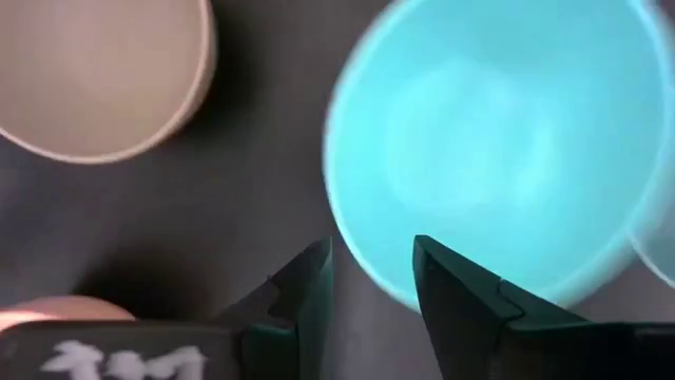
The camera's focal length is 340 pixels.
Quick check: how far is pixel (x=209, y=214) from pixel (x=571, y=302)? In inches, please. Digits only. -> 12.3
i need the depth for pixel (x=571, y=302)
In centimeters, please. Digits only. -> 28.7
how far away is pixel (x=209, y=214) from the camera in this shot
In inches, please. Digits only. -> 10.9
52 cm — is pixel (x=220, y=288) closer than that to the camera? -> Yes
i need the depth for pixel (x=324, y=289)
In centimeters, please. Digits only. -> 8.3
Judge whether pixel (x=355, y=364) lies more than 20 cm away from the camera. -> Yes
